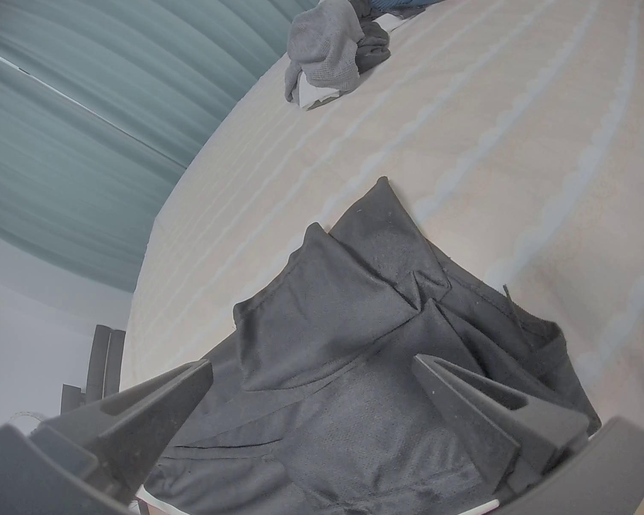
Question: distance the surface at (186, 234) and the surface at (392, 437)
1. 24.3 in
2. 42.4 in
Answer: 1.

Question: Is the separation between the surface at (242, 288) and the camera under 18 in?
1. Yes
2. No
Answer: 1.

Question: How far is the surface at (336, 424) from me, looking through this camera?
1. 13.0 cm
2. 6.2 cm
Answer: 1.

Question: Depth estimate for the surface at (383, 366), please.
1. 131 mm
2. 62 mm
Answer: 1.

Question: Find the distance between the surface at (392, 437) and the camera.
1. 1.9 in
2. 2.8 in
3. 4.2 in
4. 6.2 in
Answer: 3.

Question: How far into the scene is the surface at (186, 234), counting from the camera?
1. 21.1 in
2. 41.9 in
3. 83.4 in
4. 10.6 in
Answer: 1.

